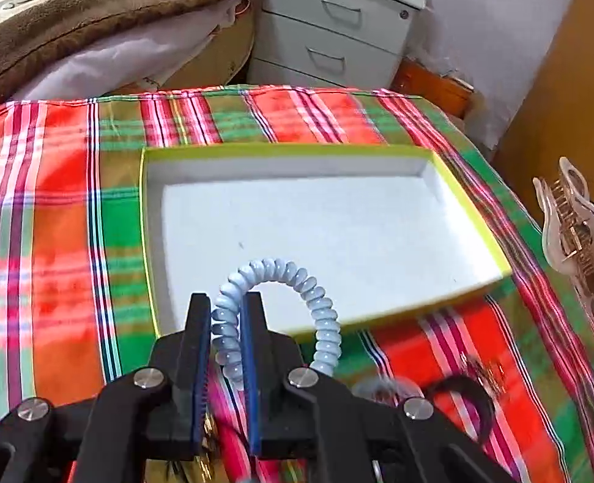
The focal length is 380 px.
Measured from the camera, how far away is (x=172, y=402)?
72 millimetres

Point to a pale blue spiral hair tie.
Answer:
(290, 277)

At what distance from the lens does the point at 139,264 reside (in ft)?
0.758

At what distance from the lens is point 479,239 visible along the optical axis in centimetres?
31.7

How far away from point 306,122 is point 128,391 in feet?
1.123

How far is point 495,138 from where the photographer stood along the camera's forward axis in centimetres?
141.0

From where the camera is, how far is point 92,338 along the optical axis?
18.9cm

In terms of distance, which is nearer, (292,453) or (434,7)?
(292,453)

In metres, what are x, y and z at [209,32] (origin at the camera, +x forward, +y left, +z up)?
(0.659, 0.163, 0.420)

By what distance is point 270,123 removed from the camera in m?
0.356

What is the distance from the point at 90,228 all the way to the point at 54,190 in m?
0.047

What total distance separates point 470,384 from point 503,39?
1.386m

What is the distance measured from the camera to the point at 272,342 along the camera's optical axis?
0.097 meters

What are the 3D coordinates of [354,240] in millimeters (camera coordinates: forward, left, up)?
(296, -46, 0)

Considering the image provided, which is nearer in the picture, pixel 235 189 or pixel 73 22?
pixel 235 189

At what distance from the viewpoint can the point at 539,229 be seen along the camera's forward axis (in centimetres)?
39.8

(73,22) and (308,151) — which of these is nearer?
(308,151)

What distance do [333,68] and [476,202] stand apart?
680 millimetres
